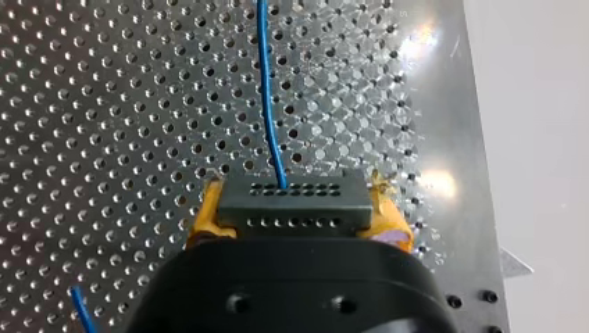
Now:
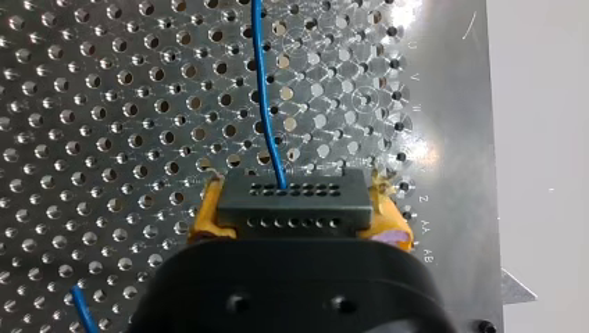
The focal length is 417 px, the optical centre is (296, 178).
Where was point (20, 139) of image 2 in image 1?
[105, 149]
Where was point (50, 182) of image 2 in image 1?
[128, 183]
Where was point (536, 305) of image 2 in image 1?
[535, 281]
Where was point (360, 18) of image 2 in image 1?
[368, 45]
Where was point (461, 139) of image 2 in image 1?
[456, 137]
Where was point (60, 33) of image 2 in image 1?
[138, 67]
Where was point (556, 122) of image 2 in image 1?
[534, 121]
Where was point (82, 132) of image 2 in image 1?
[154, 142]
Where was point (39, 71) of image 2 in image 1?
[122, 96]
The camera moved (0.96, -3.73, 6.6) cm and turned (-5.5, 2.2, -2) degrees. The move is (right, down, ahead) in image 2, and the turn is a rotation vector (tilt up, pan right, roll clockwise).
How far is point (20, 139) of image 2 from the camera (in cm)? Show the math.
Match in image 1: (105, 149)
Lens distortion: small
With the camera's turn undone = (105, 149) rotated by (5.5, -2.2, 2) degrees = (85, 100)
Parallax in x = 85 - 20 = 65 px
Pixels from centre = 85 - 296 = -211 px
Depth = (focal length × move right - pixels from centre × move ahead) / parallax = (417 × 0.96 - (-211) × 6.6) / 65 = (400.32 - (-1392.6)) / 65 = 1792.92 / 65 = 27.6 cm
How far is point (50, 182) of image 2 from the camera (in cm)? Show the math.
Match in image 1: (128, 183)
Lens distortion: small
With the camera's turn undone = (128, 183) rotated by (5.5, -2.2, 2) degrees = (109, 136)
Parallax in x = 109 - 50 = 59 px
Pixels from centre = 109 - 296 = -187 px
Depth = (focal length × move right - pixels from centre × move ahead) / parallax = (417 × 0.96 - (-187) × 6.6) / 59 = (400.32 - (-1234.2)) / 59 = 1634.52 / 59 = 27.7 cm
